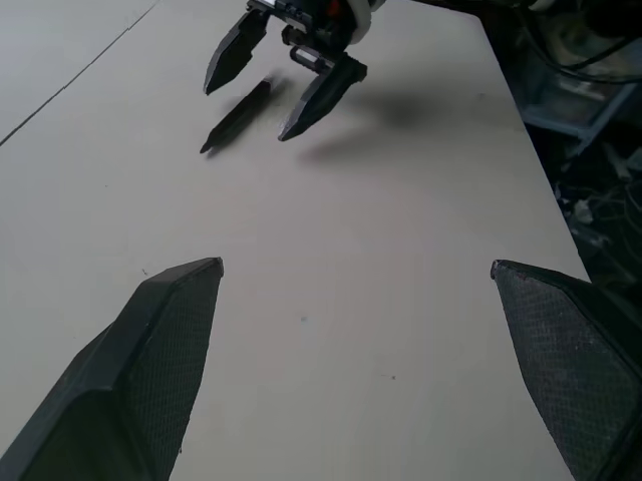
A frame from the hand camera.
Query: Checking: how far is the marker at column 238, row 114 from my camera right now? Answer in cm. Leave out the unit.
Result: 28.2
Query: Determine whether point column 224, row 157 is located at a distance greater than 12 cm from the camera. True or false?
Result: true
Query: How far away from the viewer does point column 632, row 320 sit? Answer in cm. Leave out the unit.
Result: 6.7
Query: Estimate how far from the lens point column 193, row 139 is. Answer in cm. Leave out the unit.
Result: 25.9
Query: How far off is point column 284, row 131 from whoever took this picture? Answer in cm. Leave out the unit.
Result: 25.7
